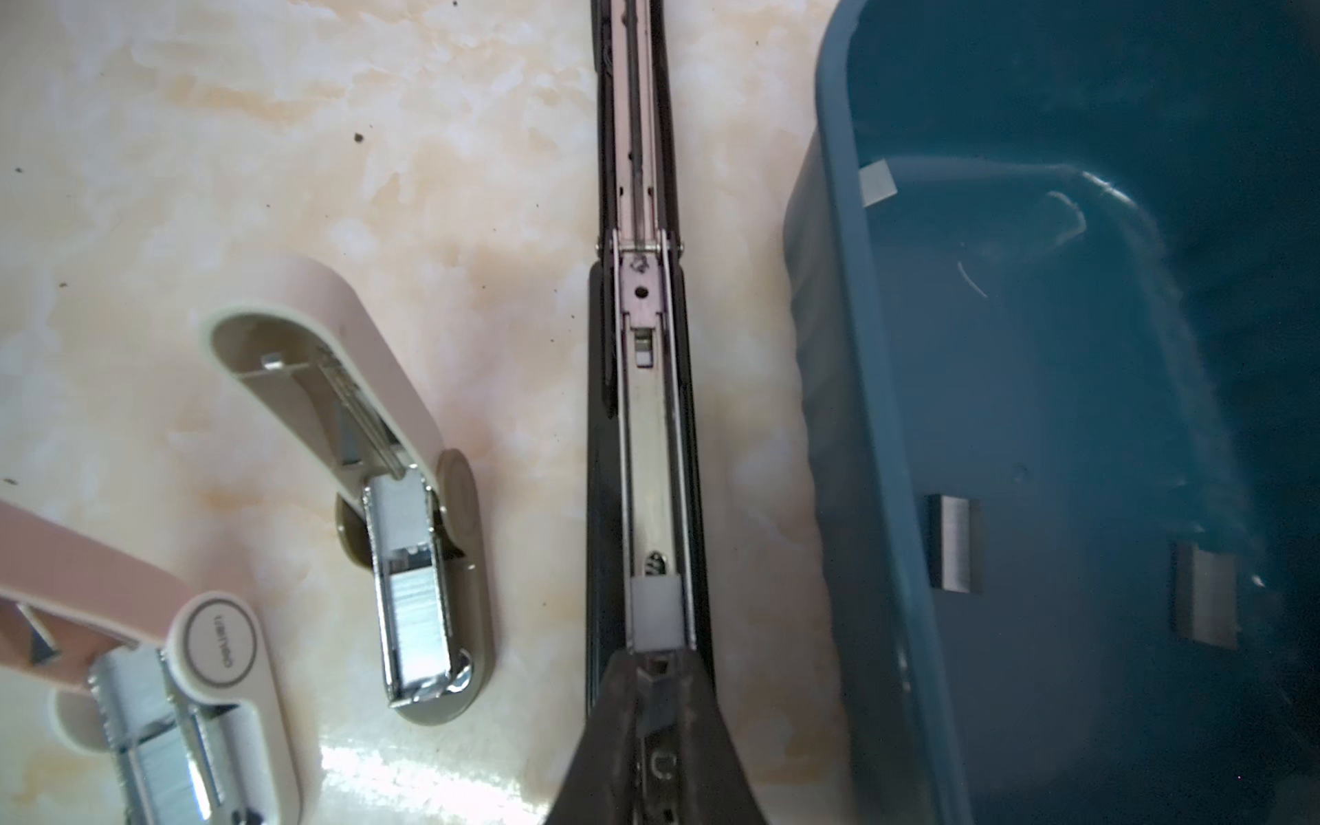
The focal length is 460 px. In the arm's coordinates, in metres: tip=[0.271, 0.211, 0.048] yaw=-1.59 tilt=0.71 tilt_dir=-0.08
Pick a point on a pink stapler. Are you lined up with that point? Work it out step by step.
Pink stapler: at (153, 660)
Going straight down, the gripper lands at: (651, 677)
Error right in the picture ≈ -0.116 m
Error up in the picture ≈ 0.001 m
Picture right, in the arm's axes = (cos(yaw), sin(yaw)) = (cos(-1.59), sin(-1.59)) = (-0.019, -1.000)
Picture up, in the arm's axes = (-sin(yaw), cos(yaw)) = (1.000, -0.019)
Move = error right × picture right + error up × picture up = -0.116 × (-0.019, -1.000) + 0.001 × (1.000, -0.019) = (0.003, 0.116) m
New position = tip + move = (0.271, 0.211) + (0.003, 0.116) = (0.274, 0.327) m
Length of the move = √(0.003² + 0.116²) = 0.116 m
Lined up (within 0.02 m)? 0.116 ≥ 0.02, so no
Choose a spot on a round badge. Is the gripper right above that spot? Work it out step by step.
Round badge: at (217, 634)
Going straight down, the gripper lands at: (651, 677)
Error right in the picture ≈ -0.107 m
Error up in the picture ≈ 0.005 m
Picture right, in the arm's axes = (cos(yaw), sin(yaw)) = (cos(-1.59), sin(-1.59)) = (-0.019, -1.000)
Picture up, in the arm's axes = (-sin(yaw), cos(yaw)) = (1.000, -0.019)
Move = error right × picture right + error up × picture up = -0.107 × (-0.019, -1.000) + 0.005 × (1.000, -0.019) = (0.007, 0.107) m
New position = tip + move = (0.271, 0.211) + (0.007, 0.107) = (0.278, 0.318) m
Length of the move = √(0.007² + 0.107²) = 0.107 m
Lined up (within 0.02 m)? 0.107 ≥ 0.02, so no
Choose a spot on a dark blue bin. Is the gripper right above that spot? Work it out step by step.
Dark blue bin: at (1056, 319)
Going straight down, the gripper lands at: (651, 677)
Error right in the picture ≈ 0.145 m
Error up in the picture ≈ 0.095 m
Picture right, in the arm's axes = (cos(yaw), sin(yaw)) = (cos(-1.59), sin(-1.59)) = (-0.019, -1.000)
Picture up, in the arm's axes = (-sin(yaw), cos(yaw)) = (1.000, -0.019)
Move = error right × picture right + error up × picture up = 0.145 × (-0.019, -1.000) + 0.095 × (1.000, -0.019) = (0.092, -0.147) m
New position = tip + move = (0.271, 0.211) + (0.092, -0.147) = (0.363, 0.064) m
Length of the move = √(0.092² + (-0.147)²) = 0.173 m
Lined up (within 0.02 m)? 0.173 ≥ 0.02, so no
